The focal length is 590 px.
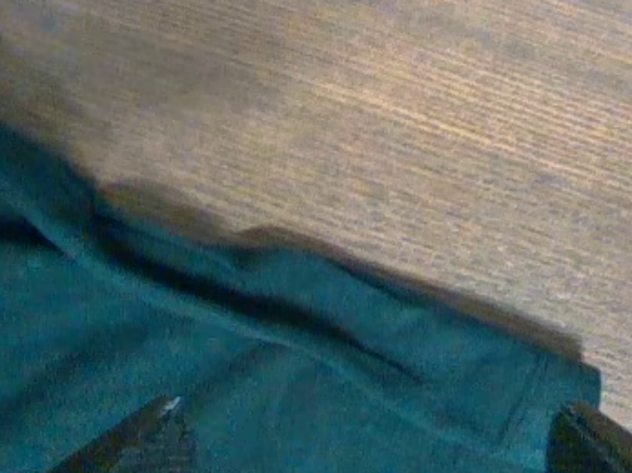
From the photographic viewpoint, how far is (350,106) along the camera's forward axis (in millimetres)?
210

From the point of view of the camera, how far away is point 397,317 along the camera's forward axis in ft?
0.66

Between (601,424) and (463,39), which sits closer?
(601,424)

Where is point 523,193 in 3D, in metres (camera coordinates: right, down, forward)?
(0.076, -0.016, 0.211)

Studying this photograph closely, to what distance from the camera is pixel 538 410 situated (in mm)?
200

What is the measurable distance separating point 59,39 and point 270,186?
0.09 metres

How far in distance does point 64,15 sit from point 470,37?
144mm

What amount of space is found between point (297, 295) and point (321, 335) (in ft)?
0.05

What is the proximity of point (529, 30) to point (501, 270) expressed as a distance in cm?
9.1

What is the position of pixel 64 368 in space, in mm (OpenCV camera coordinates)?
(-80, 42, 198)

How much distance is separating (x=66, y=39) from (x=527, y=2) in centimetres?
16.7

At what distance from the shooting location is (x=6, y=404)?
7.78 inches

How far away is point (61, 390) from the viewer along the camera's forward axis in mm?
198

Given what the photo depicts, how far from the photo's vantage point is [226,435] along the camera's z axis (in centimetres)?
20.1

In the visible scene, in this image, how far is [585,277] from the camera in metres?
0.21

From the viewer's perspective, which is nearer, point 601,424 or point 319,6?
point 601,424

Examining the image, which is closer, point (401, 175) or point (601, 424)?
point (601, 424)

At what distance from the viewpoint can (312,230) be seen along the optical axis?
0.681ft

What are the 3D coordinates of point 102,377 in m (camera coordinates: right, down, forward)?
(-0.068, 0.045, 0.198)

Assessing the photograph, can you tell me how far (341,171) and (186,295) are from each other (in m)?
0.07

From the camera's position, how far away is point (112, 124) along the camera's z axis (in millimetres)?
208
